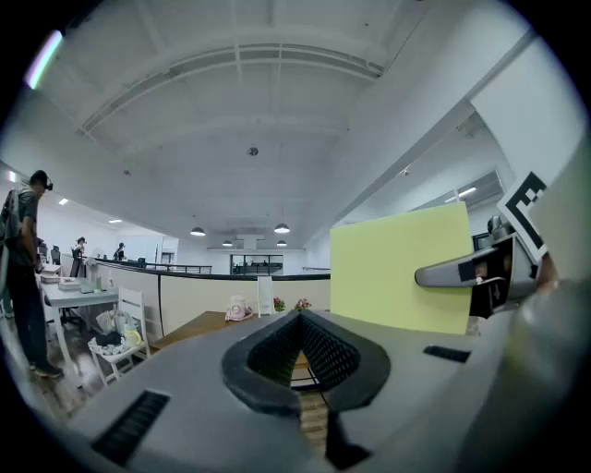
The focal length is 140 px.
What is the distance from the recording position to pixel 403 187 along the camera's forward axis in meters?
2.691

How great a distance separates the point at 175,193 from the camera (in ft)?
11.593

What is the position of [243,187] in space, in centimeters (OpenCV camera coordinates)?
(-158.1, -147.7, 383.2)

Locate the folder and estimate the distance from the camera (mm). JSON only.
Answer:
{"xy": [401, 268], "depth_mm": 169}

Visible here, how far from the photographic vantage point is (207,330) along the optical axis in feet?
1.922

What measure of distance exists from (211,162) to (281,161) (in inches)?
64.41

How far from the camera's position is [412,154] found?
3.356 ft

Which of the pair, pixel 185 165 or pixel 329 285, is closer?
pixel 329 285

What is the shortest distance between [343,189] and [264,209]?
3.410 metres

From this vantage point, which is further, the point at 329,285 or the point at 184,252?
the point at 184,252

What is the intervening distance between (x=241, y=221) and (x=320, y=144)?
4.611 meters

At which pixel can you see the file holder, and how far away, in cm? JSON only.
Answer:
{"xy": [267, 297], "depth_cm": 77.8}

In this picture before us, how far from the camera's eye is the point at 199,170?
2896mm

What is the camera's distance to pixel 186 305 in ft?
2.777

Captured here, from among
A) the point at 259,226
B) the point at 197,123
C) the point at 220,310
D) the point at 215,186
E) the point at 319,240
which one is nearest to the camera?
the point at 220,310

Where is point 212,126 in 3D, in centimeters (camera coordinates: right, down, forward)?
(-149.4, -199.2, 185.7)

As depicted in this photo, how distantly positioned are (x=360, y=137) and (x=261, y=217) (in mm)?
4737

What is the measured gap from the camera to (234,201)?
446.1 cm

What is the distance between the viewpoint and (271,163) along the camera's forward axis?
3016 mm
